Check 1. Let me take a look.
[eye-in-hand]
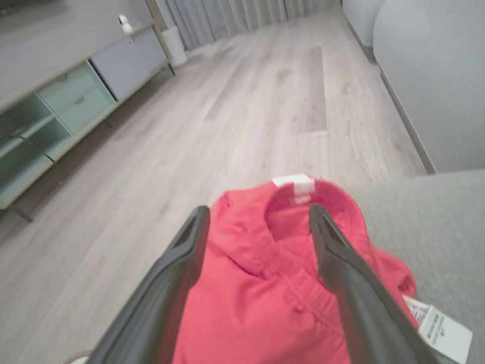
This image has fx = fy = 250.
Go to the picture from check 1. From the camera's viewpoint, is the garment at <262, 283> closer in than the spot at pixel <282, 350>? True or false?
False
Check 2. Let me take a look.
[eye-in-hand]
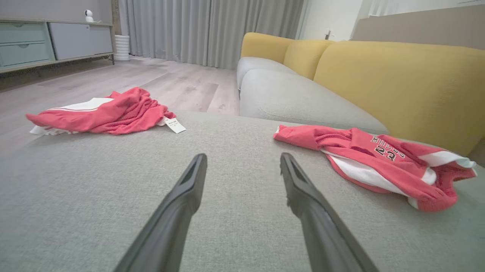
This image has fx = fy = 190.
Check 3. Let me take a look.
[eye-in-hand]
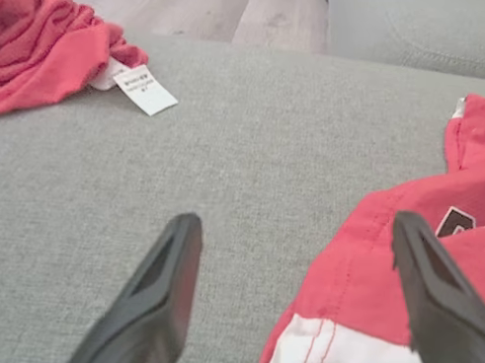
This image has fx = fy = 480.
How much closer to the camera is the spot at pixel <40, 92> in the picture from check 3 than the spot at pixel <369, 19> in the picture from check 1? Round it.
3 ft
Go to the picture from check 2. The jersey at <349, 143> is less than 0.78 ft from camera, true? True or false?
False
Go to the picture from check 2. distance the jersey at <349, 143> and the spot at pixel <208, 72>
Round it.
About 10 ft
